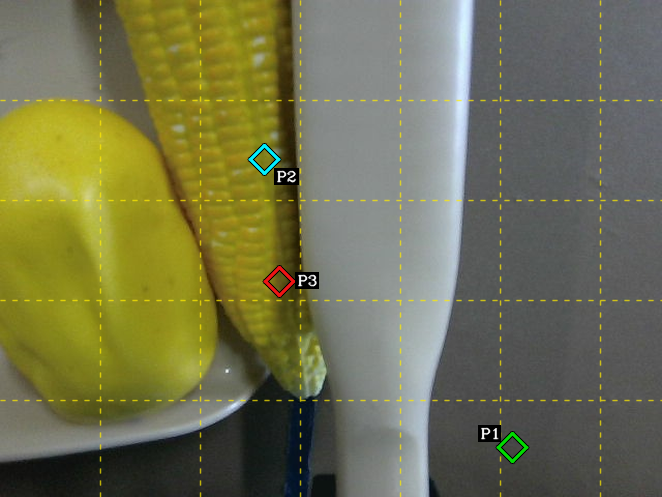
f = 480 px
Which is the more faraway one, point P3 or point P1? Point P1
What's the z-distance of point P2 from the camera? 12.2 centimeters
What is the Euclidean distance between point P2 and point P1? 17.1 centimeters
